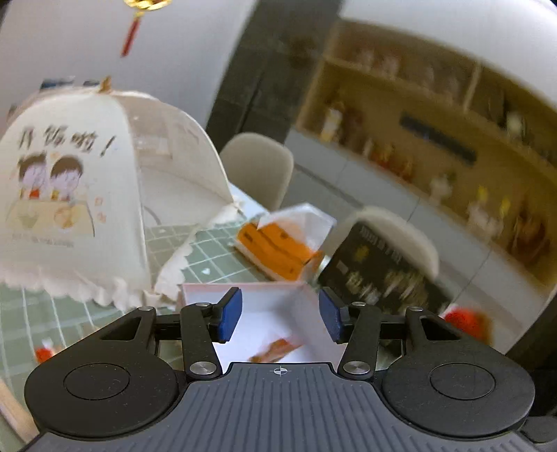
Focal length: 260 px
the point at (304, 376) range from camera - 5.8 centimetres
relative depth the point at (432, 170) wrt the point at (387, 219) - 37.8 centimetres
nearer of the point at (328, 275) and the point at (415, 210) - The point at (328, 275)
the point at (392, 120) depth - 131.2 centimetres
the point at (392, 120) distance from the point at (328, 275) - 121.4 centimetres
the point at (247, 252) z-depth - 50.6 centimetres
